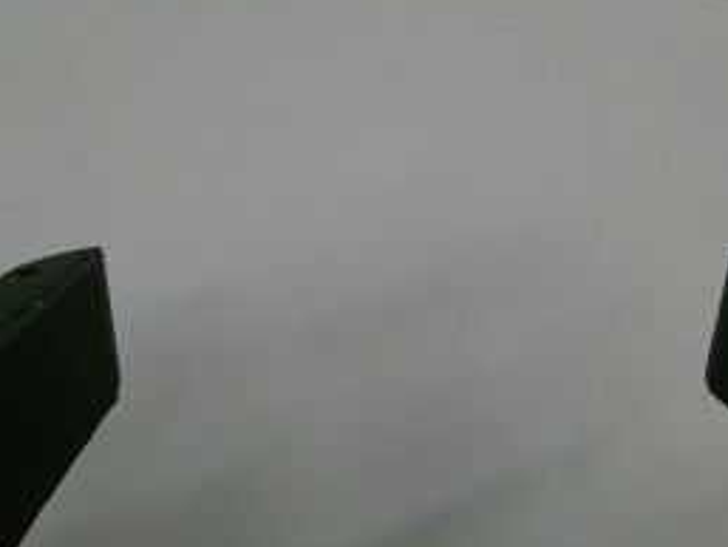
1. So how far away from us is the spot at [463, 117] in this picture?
17.9cm from the camera.
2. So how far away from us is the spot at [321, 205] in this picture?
15.7cm from the camera.
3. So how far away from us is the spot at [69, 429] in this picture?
7.8cm from the camera.
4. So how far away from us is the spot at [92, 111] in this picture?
16.6cm from the camera.
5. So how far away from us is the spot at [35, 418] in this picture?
7.1cm from the camera.
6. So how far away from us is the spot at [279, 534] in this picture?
11.3cm from the camera.
